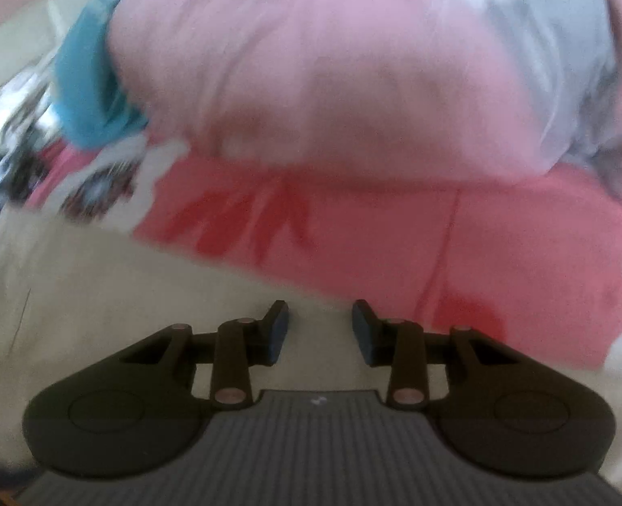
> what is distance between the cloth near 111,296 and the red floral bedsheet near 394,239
About 19.7 cm
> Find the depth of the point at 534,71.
About 12.1 cm
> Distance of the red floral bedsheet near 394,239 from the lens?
About 19.0 cm
